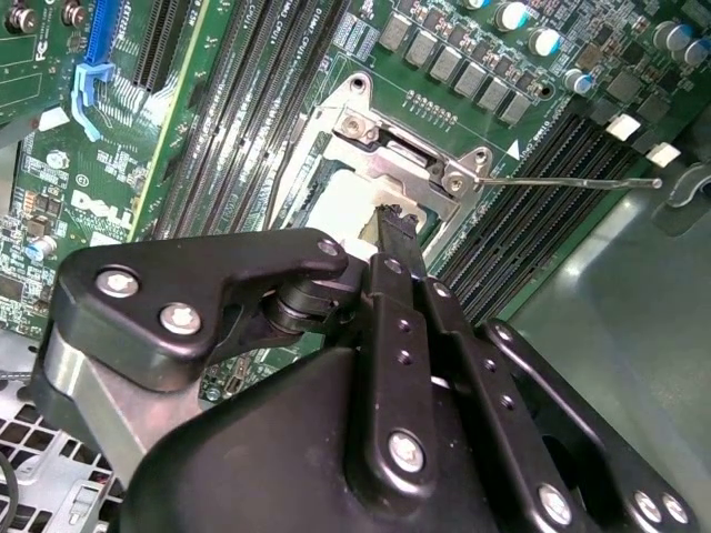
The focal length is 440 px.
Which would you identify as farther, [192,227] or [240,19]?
[192,227]

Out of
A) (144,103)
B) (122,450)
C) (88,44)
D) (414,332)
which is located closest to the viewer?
(122,450)

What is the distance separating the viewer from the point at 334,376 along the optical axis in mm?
80

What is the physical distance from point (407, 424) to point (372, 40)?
13.3 centimetres

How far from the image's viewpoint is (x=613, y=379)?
0.157m

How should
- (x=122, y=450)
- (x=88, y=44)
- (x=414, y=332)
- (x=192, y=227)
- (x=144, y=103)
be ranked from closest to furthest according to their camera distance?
(x=122, y=450) → (x=414, y=332) → (x=88, y=44) → (x=144, y=103) → (x=192, y=227)

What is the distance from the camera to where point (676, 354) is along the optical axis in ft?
0.465

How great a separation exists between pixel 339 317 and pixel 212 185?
9.4cm

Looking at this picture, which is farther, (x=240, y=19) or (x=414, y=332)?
(x=240, y=19)

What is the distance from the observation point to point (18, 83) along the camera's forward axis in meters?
0.120

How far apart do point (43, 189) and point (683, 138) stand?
10.28 inches

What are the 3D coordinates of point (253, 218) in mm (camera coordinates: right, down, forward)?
(-43, -19, 187)

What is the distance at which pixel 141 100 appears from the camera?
16.4 cm

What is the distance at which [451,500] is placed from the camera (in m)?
0.067

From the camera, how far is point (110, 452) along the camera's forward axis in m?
0.066

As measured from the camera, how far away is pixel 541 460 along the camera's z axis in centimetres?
7.3

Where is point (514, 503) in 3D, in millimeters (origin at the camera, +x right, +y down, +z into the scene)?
(24, 36, 66)

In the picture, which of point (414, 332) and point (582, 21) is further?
point (582, 21)

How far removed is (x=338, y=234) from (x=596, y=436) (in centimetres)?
11.8

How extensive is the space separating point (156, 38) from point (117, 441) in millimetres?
133

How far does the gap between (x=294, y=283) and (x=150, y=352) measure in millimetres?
46

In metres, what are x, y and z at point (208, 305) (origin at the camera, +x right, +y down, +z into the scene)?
(-0.025, 0.007, 0.076)

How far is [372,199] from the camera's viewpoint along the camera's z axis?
176 mm
